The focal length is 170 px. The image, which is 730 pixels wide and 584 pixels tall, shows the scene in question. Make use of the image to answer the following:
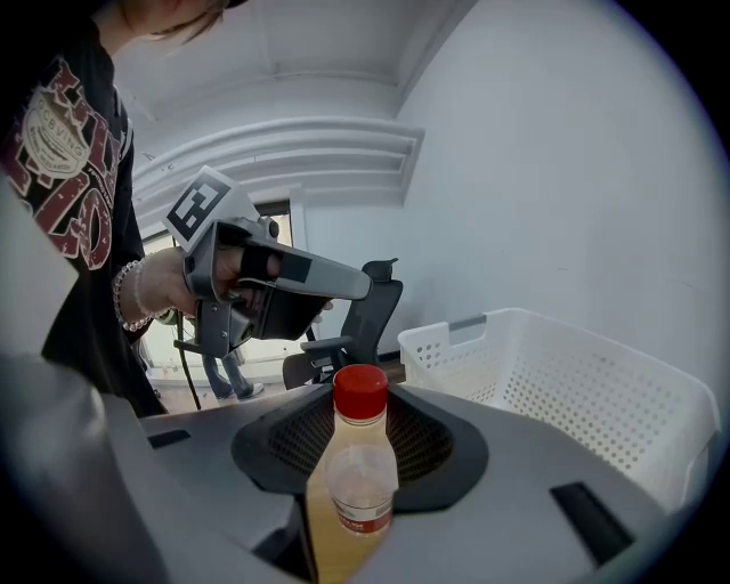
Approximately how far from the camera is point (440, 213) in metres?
1.05

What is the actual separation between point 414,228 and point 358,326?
97.1cm

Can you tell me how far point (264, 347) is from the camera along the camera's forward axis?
1761mm

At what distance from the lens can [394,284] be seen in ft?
3.39

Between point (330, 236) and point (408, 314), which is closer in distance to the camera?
point (330, 236)

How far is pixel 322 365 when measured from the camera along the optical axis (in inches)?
43.58

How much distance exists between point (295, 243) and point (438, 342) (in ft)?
4.86

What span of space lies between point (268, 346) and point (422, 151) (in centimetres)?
235.9

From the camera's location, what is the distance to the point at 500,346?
0.886ft

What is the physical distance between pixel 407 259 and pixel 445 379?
1.50m

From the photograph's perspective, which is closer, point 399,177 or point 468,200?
point 468,200

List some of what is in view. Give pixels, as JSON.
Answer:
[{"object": "bottle", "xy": [351, 478]}]

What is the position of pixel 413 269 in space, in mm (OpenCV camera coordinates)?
(489, -264, 1548)

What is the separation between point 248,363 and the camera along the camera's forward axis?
68.19 inches

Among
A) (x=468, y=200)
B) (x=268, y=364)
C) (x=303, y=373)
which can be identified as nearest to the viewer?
(x=468, y=200)

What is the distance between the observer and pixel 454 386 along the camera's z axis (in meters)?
0.27

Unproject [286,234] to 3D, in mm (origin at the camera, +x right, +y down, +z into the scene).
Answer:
(-764, -665, 1658)

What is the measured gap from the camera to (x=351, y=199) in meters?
1.47
